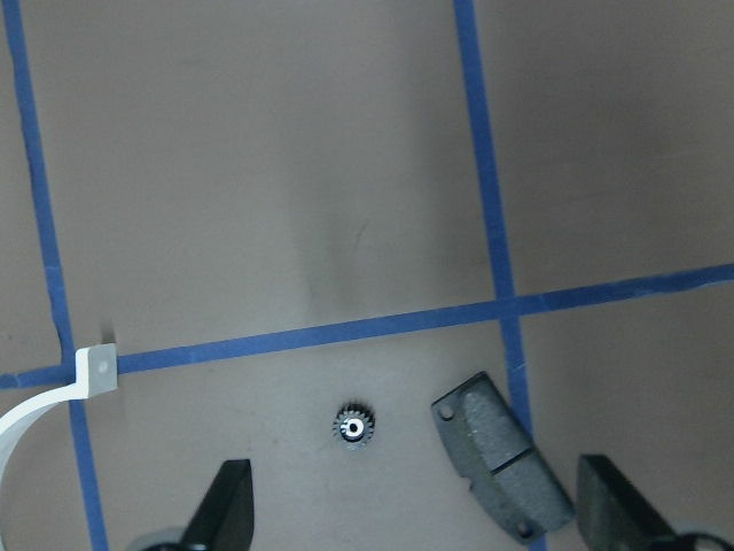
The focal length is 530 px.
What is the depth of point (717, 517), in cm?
27.8
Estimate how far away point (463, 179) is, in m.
0.277
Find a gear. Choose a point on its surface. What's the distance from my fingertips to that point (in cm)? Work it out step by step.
Where the fingertips would meet: pixel (411, 468), depth ≈ 16.0 cm
Gear: pixel (352, 427), depth ≈ 28.6 cm
Ahead = object depth − fingertip depth = 28.6 − 16.0 = 12.6 cm
Right of the fingertips ≈ -2.2 cm
Down from the fingertips ≈ 2.3 cm
Total distance = √(ahead² + right² + down²) = √(12.6² + (-2.2)² + 2.3²) = 13.0 cm
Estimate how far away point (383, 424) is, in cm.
28.6
